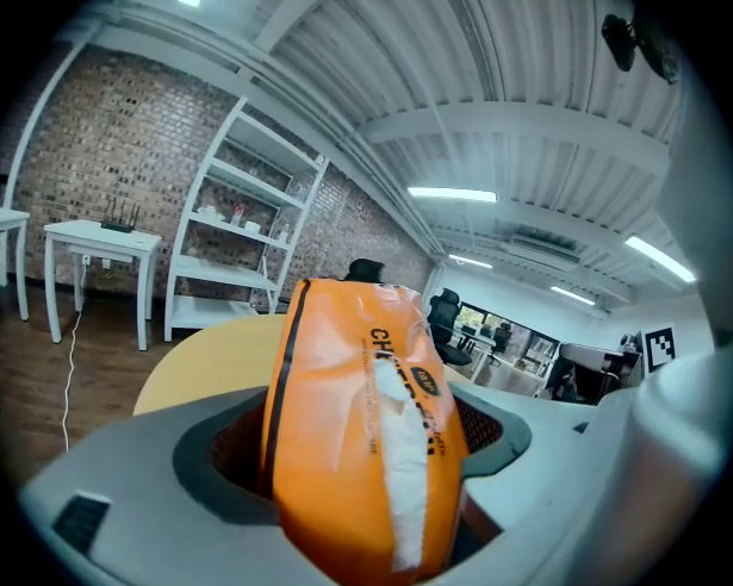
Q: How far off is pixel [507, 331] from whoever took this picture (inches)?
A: Looks like 174.6in.
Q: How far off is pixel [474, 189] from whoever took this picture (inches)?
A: Looks like 66.9in.
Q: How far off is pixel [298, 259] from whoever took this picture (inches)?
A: Looks like 93.3in.
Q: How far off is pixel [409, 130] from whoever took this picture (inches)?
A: Looks like 60.2in.
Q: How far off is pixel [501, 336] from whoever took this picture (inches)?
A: Looks like 177.6in.
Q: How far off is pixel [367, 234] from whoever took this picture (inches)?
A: Looks like 128.2in.
